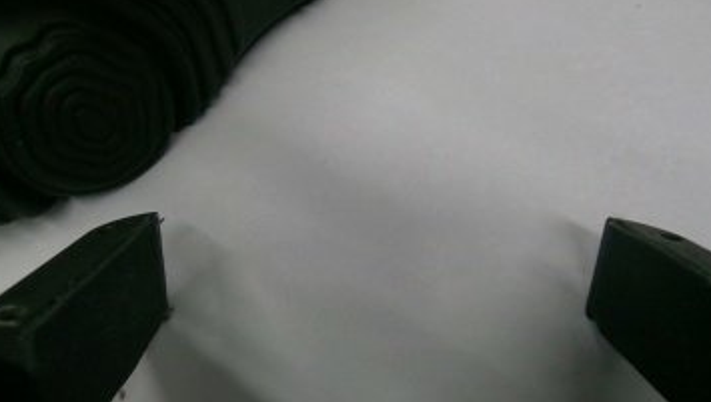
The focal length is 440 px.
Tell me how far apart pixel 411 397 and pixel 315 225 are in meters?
0.038

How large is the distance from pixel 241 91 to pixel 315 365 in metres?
0.068

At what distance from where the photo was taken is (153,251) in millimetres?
78

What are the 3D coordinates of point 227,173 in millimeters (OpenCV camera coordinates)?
(-29, -6, 98)

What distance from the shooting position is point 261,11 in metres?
0.116

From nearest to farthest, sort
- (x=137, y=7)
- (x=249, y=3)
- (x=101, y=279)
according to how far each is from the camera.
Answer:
(x=101, y=279) < (x=137, y=7) < (x=249, y=3)

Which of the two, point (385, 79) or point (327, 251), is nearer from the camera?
point (327, 251)

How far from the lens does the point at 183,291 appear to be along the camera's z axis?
0.086m

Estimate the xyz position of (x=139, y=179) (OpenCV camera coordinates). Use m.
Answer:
(-0.049, -0.005, 0.096)

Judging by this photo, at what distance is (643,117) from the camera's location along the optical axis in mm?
125

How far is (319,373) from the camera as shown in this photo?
81 mm

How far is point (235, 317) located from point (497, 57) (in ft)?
0.346

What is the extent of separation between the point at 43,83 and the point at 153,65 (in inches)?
0.91

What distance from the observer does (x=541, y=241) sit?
0.095 m

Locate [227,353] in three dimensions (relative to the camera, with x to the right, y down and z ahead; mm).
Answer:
(-24, 29, 82)

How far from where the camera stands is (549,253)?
0.307 feet

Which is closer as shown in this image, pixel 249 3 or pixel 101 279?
pixel 101 279

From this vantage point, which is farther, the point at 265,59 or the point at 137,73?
the point at 265,59

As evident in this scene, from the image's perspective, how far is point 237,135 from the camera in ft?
0.335

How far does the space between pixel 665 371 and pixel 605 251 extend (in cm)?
2.1

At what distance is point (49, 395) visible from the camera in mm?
50

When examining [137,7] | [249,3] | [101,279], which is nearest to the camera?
[101,279]

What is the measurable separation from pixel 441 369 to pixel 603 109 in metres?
0.090
